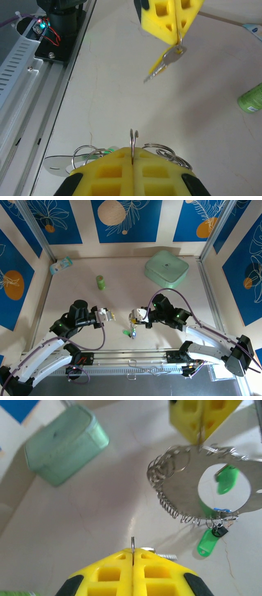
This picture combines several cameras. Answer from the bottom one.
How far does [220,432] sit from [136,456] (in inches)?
8.13

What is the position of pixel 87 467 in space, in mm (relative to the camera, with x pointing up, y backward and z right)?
(97, -509, -139)

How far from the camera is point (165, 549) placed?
28.5cm

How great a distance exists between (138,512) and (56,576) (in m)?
0.23

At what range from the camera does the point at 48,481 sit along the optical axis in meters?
0.51

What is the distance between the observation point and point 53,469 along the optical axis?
0.48 meters

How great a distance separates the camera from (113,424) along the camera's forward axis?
581 millimetres

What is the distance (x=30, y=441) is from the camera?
0.57 meters

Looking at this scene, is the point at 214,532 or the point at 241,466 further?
the point at 214,532

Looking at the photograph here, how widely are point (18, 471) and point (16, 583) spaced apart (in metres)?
0.40

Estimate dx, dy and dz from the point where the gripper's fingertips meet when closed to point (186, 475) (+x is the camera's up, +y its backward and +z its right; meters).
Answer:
(0.056, -0.061, 0.051)

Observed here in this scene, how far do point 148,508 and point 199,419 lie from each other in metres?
0.24

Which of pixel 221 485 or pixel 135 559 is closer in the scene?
pixel 135 559

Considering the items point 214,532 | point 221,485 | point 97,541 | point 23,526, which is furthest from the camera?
point 23,526

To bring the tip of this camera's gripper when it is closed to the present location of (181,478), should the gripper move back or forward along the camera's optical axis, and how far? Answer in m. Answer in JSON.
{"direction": "forward", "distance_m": 0.066}

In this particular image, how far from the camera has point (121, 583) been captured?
6.0cm

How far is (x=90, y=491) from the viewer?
44.5cm

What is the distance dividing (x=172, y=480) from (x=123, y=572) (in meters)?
0.12

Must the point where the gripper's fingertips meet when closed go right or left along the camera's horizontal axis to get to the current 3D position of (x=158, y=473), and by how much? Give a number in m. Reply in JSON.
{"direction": "right", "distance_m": 0.026}

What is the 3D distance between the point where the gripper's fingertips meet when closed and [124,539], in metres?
0.24

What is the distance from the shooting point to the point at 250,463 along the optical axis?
0.418ft

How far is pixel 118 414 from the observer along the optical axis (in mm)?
600

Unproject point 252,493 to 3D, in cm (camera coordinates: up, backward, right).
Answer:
(0.4, -14.9, 11.4)

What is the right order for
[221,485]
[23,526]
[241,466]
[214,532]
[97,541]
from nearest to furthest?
[241,466]
[221,485]
[214,532]
[97,541]
[23,526]

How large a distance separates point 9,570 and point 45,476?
271mm

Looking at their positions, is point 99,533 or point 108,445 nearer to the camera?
point 99,533

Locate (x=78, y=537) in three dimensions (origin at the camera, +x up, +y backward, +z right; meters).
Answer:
(-0.095, -0.379, -0.125)
